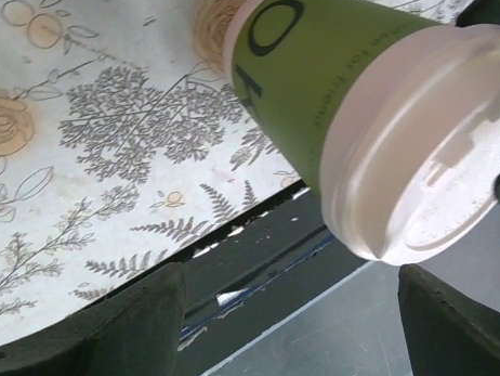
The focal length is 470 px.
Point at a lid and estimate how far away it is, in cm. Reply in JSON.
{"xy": [441, 114], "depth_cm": 12.5}
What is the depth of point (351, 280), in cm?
40.5
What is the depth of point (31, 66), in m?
0.174
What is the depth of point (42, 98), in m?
0.183
